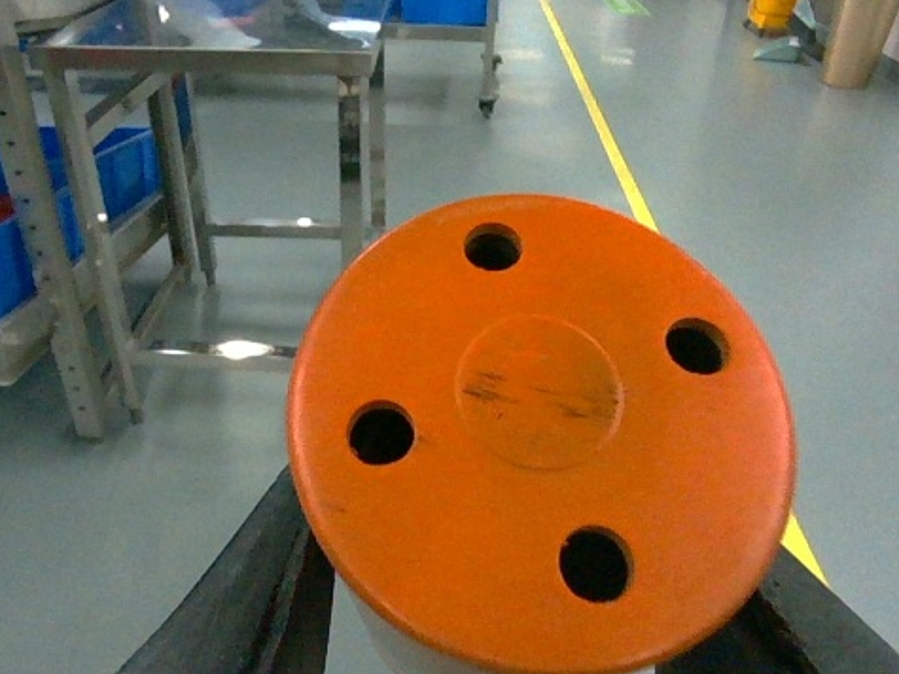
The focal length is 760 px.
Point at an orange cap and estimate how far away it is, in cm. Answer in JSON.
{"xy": [542, 430], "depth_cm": 6.5}
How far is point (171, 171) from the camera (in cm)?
187.8
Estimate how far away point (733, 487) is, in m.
0.065
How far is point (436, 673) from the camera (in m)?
0.067
